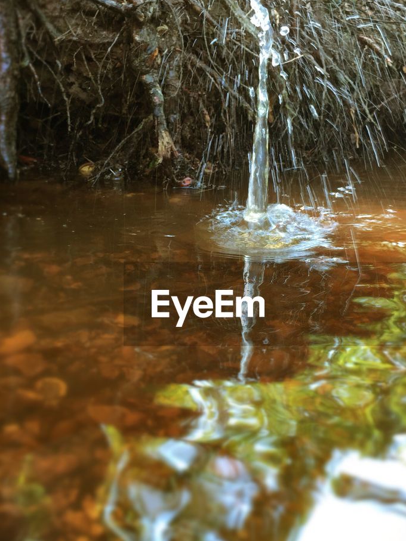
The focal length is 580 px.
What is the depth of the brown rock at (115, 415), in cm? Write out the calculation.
Edges: (86, 409), (143, 419)
Physical span ≈ 3.2 cm
Apparent span = √((143 - 86)² + (419 - 409)²) = 58 px
Depth = focal length · physical span / apparent span = 580 · 3.2 / 58 = 32.0 cm
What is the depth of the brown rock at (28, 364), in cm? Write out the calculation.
Edges: (5, 362), (46, 362)
Physical span ≈ 2.6 cm
Apparent span = 46 - 5 = 41 px
Depth = focal length · physical span / apparent span = 580 · 2.6 / 41 = 36.8 cm
